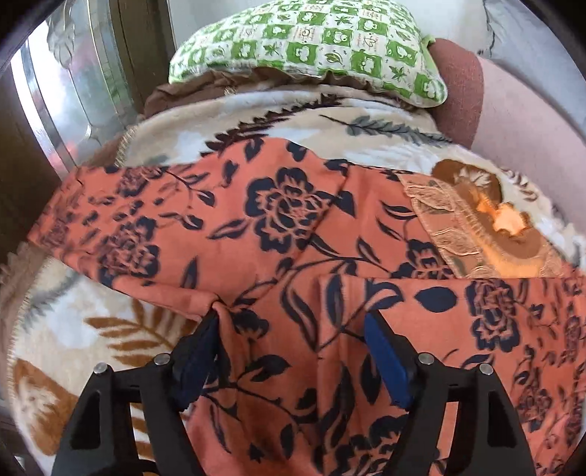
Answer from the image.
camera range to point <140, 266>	14.6 centimetres.
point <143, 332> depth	12.0 centimetres.
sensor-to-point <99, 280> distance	13.7 centimetres.
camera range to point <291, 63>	27.2 centimetres.
